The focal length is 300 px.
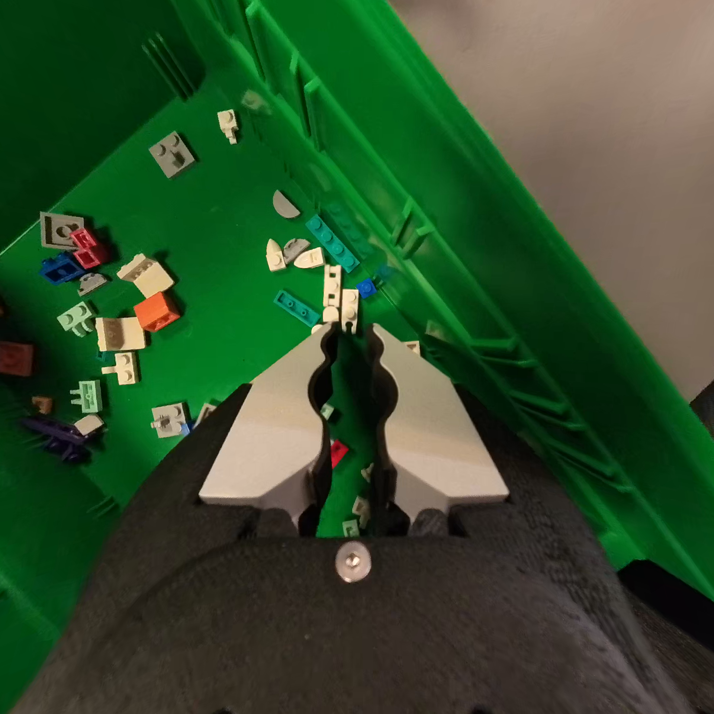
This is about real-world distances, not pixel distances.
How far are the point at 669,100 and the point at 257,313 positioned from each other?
0.233 metres

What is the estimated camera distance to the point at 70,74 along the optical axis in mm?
115

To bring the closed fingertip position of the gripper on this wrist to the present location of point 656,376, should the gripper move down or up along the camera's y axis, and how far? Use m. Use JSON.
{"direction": "down", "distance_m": 0.019}

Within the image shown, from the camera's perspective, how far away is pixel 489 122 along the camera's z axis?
0.495 feet

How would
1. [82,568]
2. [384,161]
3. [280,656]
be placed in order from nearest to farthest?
[280,656] → [384,161] → [82,568]

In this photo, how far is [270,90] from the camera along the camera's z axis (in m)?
0.101

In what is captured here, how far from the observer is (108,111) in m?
0.133

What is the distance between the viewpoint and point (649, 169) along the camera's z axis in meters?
0.153

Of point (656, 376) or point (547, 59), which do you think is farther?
point (547, 59)

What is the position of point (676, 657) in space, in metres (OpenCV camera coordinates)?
(0.662, 0.622, 0.621)

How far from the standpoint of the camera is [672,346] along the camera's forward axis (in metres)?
0.160

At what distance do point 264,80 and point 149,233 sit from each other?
94mm

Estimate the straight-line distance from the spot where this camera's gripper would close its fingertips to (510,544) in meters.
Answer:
0.112

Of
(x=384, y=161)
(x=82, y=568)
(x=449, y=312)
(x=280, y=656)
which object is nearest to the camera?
(x=280, y=656)

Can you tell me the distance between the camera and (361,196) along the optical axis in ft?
0.335

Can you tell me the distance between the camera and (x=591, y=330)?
0.197ft

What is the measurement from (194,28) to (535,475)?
0.196m

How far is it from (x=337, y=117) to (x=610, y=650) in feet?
0.387

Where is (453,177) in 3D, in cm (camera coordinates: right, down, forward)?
(2.0, -3.7, 6.2)

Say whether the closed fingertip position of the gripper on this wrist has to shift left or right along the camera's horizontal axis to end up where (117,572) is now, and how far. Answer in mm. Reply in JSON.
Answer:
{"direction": "left", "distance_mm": 42}

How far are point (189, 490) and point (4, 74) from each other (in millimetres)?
159

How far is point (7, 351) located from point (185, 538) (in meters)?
0.173

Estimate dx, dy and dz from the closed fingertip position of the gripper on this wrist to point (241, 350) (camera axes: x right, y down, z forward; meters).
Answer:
(-0.060, 0.012, 0.003)

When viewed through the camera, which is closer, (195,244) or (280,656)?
(280,656)

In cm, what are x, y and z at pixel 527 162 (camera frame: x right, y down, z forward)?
(8.6, -9.9, 15.2)

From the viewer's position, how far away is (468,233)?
6.9cm
